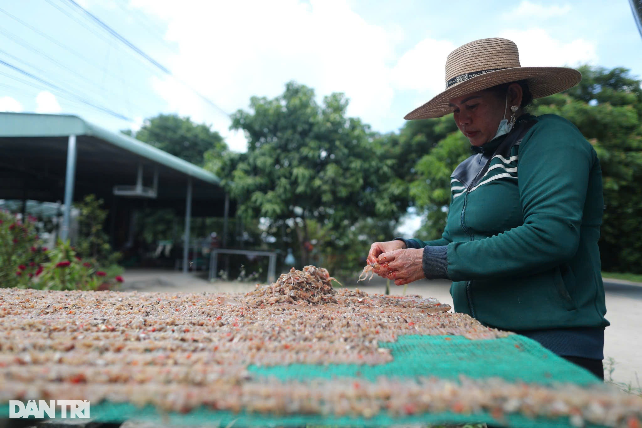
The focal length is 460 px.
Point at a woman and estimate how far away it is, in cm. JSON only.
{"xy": [514, 208], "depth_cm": 104.2}
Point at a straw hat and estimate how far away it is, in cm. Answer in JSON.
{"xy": [492, 73], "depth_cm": 110.9}
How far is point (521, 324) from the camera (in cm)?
99.1
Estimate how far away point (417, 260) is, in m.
1.06
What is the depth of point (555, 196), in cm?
92.0
